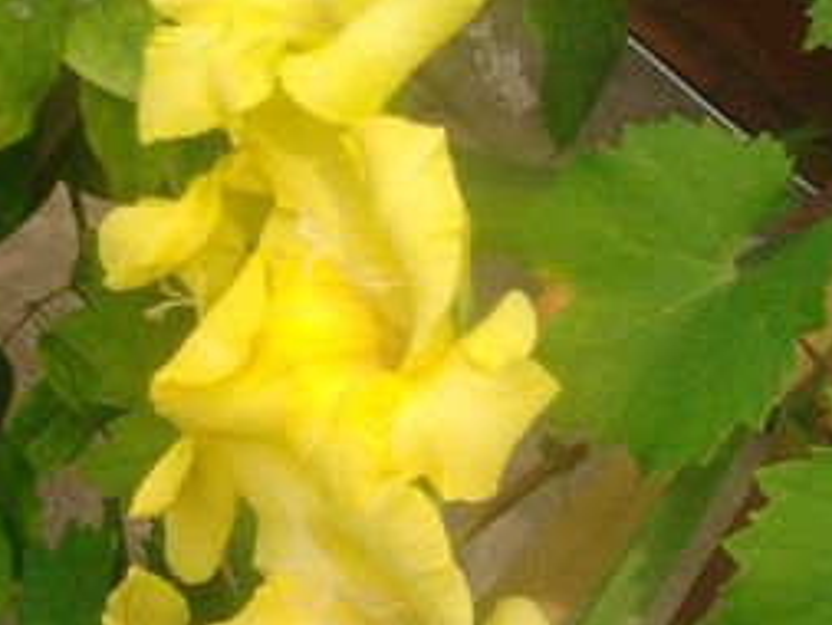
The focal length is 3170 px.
Farther one, the yellow gladiolus flower at pixel (350, 330) or the green leaf at pixel (669, 284)? Tell me briefly. the green leaf
Are the camera and the surface at (764, 347) separated by more than 39 centimeters? Yes
Need depth of the surface at (268, 360) from the camera. Measure in cm. Answer in a sentence. It's roughly 71.8 centimeters from the lens.
Can you measure the green leaf at pixel (669, 284) to the surface at (764, 347), in cm? Tell me briefly. About 5.3 centimeters apart.
Find the distance between the surface at (416, 399) and the camera. Measure in cm. Tell me briefly. Estimated at 69.5 centimeters.
Distance of the surface at (728, 185) from the lens, in cm? Tell me briefly. 92.7 centimeters or so.
